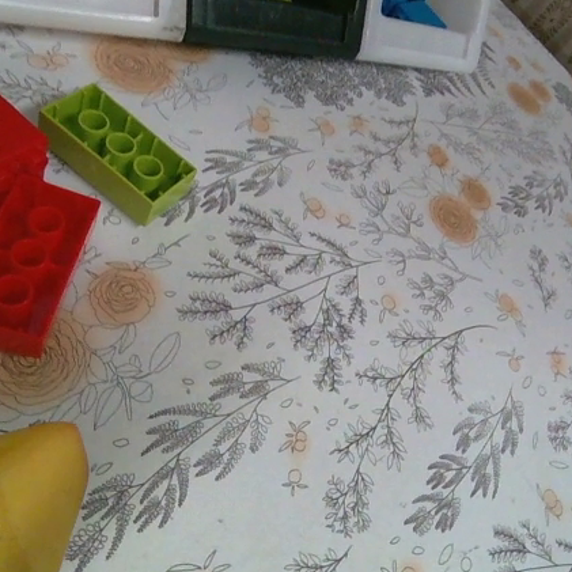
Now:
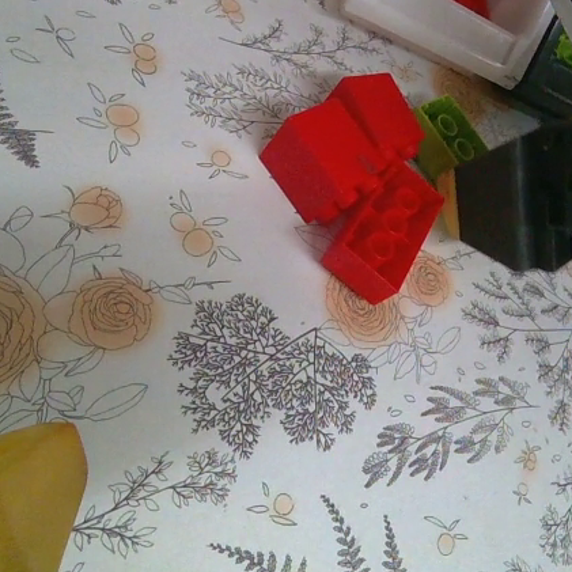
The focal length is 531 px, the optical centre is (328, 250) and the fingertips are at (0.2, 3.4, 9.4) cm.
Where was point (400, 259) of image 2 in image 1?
[47, 296]
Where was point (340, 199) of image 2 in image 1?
out of view
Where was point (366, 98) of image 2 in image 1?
out of view
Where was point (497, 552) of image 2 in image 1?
[274, 560]
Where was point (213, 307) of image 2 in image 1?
out of view
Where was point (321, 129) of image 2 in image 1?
out of view
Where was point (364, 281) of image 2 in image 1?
[4, 340]
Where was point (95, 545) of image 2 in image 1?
out of view
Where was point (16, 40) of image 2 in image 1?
out of view
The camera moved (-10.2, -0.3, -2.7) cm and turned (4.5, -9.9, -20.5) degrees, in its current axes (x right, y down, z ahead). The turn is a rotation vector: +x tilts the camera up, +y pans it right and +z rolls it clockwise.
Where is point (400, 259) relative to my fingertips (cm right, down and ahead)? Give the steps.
In image 1: (47, 296)
Lens distortion: small
With the camera's turn undone = (47, 296) rotated by (-4.5, 9.9, 20.5) degrees = (148, 254)
Shift in x = 148 - 400 = -252 px
Pixels from centre = 148 - 328 = -180 px
Depth = (focal length × move right - pixels from centre × move ahead) / shift = (531 × (-10.2) - (-180) × (-2.7)) / (-252) = (-5416.2 - 486) / (-252) = -5902.2 / (-252) = 23.4 cm
Right of the camera = (x - centre x) × depth / focal length = (400 - 328) × 23.4 / 531 = 3.2 cm
Down from the camera = (y - centre y) × depth / focal length = (259 - 250) × 23.4 / 531 = 0.4 cm
From the fingertips = (right, down, depth) - fingertips = (3.2, 0.4, 23.4) - (0.2, 3.4, 9.4) = (3.0, -3.0, 14.0) cm
Is that point where the fingertips would close? no
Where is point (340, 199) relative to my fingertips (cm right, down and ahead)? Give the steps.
In image 1: out of view, so can't triangulate
Depth by eye ≈ 22.0 cm
Right of the camera = (x - centre x) × depth / focal length = (340 - 328) × 22.0 / 531 = 0.5 cm
Down from the camera = (y - centre y) × depth / focal length = (199 - 250) × 22.0 / 531 = -2.1 cm
From the fingertips = (right, down, depth) - fingertips = (0.5, -2.1, 22.0) - (0.2, 3.4, 9.4) = (0.3, -5.5, 12.6) cm
Is that point where the fingertips would close? no
